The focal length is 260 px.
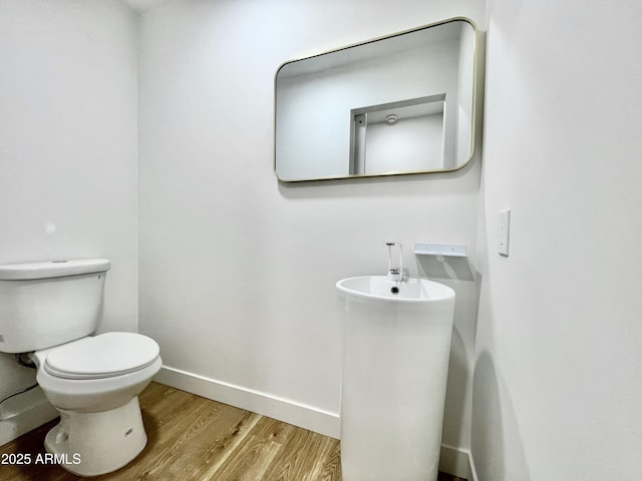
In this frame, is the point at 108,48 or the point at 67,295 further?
the point at 108,48

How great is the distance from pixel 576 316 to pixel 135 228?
2.17m

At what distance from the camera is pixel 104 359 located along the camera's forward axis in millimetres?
1130

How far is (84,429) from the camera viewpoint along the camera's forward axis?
42.7 inches

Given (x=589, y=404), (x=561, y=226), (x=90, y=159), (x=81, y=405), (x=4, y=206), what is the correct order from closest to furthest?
(x=589, y=404), (x=561, y=226), (x=81, y=405), (x=4, y=206), (x=90, y=159)

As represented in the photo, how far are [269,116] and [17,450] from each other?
1947 mm

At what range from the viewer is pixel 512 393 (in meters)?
0.68

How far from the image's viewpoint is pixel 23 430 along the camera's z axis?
1282 millimetres

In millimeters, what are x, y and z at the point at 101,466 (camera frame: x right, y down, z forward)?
(-893, 921, 1079)

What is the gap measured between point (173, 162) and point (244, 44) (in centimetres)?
81

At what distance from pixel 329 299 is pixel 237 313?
572 mm

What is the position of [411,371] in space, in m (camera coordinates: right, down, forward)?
(0.28, 0.40, 0.82)

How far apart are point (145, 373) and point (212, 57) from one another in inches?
66.0

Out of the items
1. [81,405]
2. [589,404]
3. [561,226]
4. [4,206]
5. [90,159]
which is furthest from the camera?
[90,159]

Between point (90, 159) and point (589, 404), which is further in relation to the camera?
point (90, 159)

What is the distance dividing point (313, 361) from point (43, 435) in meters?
1.35

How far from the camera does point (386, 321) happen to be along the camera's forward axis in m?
0.81

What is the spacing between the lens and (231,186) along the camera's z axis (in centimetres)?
152

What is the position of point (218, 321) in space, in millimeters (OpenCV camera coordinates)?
(-607, 476, 1563)

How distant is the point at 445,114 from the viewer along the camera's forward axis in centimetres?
110

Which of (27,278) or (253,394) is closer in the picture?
(27,278)

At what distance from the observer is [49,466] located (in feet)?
3.67

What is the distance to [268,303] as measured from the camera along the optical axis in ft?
4.70
